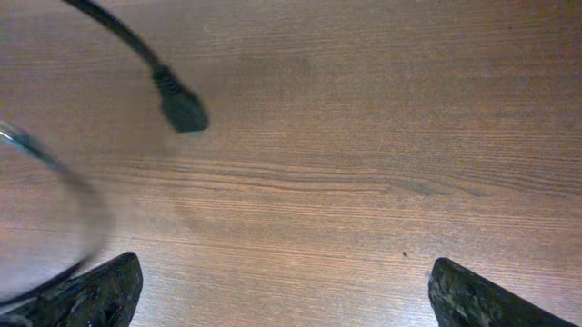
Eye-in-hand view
Estimate the left/right move needed to align the gripper with the black plug at (182, 111).
A: left: 5.6 inches B: right: 5.6 inches
A
